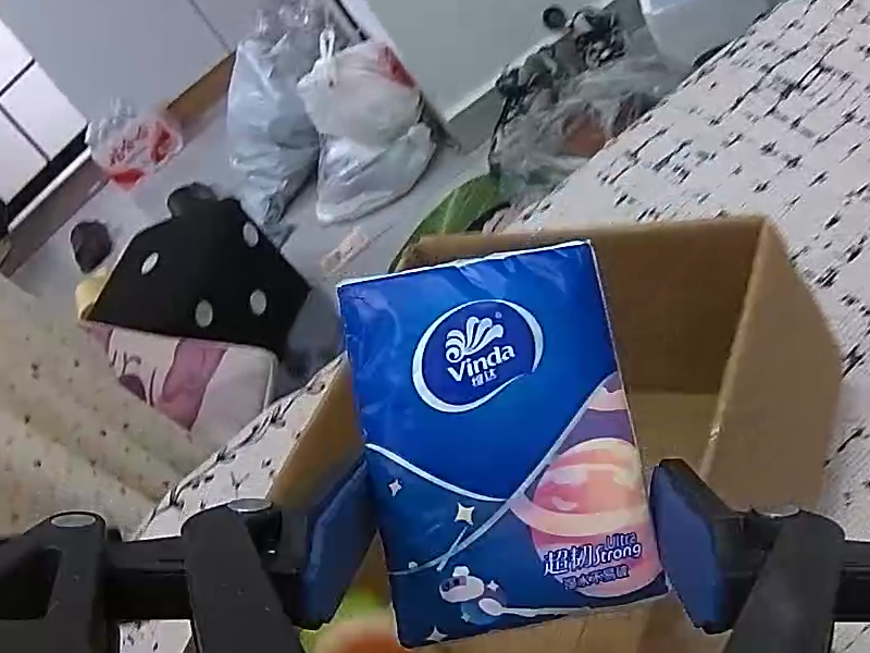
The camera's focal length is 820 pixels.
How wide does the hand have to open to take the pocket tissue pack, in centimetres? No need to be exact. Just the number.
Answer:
4
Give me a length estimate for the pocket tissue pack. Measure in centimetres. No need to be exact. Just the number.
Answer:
6
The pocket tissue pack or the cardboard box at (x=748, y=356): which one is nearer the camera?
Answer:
pocket tissue pack
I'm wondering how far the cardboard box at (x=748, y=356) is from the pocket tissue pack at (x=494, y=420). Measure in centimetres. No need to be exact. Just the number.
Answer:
10
